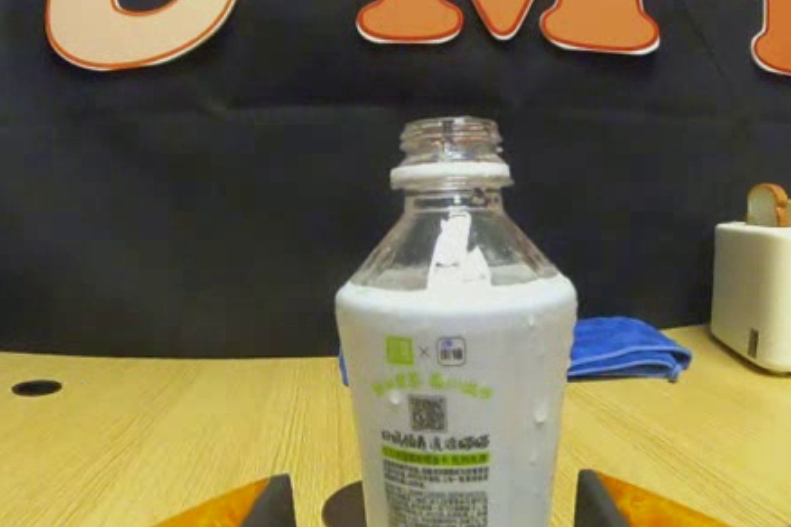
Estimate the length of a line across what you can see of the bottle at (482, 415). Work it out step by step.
Actual span: about 4.6 cm
Opposite edges: (354, 415), (560, 415)
Apparent span = 560 - 354 = 206 px
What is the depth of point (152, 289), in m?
0.640
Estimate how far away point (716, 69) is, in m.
0.682
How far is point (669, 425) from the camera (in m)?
0.434
